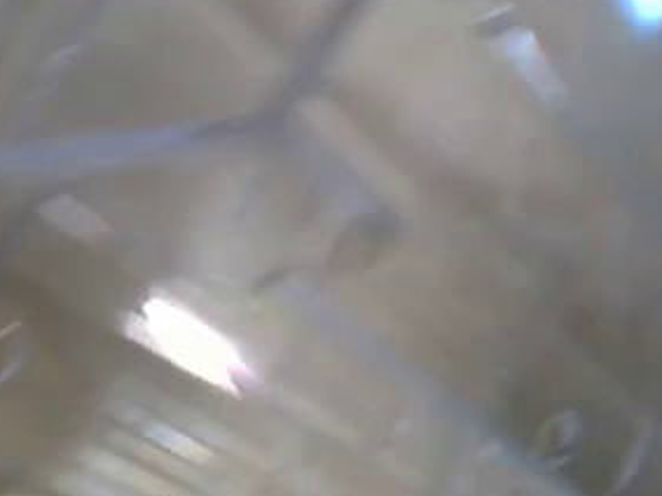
The distance of the surface at (139,202) from the card holder located at (396,190) is about 4.0cm.
Measured from the camera, the surface at (167,478) is 11.1cm away.
Of the card holder located at (396,190) and the surface at (45,356), the one nearer the lens is the surface at (45,356).
The camera sees the surface at (492,270) at a depth of 14.4cm.
